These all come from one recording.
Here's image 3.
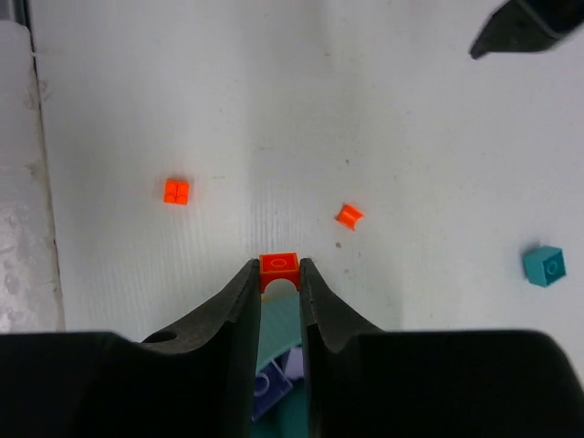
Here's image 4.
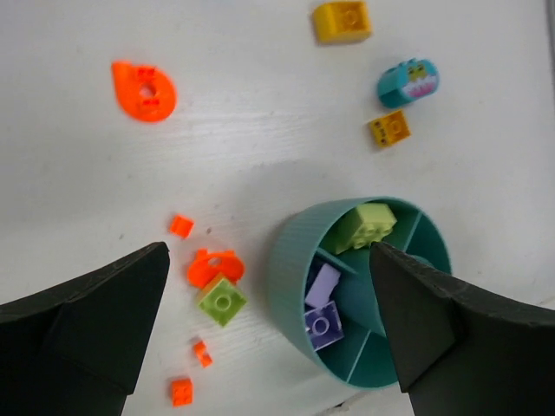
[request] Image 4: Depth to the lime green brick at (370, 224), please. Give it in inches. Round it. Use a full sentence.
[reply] The distance between the lens and the lime green brick at (370, 224) is 10 inches.
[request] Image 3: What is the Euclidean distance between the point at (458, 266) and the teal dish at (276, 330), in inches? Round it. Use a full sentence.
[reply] Between the point at (458, 266) and the teal dish at (276, 330), the distance is 9 inches.
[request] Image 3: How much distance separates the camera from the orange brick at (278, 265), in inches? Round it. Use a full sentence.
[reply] The depth of the orange brick at (278, 265) is 6 inches.
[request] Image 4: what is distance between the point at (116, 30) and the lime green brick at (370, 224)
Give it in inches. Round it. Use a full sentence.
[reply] The vector from the point at (116, 30) to the lime green brick at (370, 224) has a length of 10 inches.
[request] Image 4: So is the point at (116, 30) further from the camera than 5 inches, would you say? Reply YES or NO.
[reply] YES
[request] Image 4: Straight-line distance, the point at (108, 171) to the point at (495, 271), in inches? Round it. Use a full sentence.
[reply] Going straight from the point at (108, 171) to the point at (495, 271) covers 19 inches.
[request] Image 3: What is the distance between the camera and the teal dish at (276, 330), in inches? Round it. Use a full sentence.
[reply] The estimated depth of the teal dish at (276, 330) from the camera is 9 inches.
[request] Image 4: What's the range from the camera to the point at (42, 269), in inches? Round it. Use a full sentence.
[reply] Looking through the camera, the point at (42, 269) is about 10 inches away.
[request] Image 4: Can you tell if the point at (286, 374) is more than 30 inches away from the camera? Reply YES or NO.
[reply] NO
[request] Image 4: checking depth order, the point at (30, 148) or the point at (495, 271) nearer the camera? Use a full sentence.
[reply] Measured from the camera, the closer of the point at (30, 148) and the point at (495, 271) is the point at (30, 148).
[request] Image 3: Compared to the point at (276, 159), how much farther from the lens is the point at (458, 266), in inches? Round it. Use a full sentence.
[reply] With the point at (276, 159) set to zero depth, the point at (458, 266) sits at 3 inches.
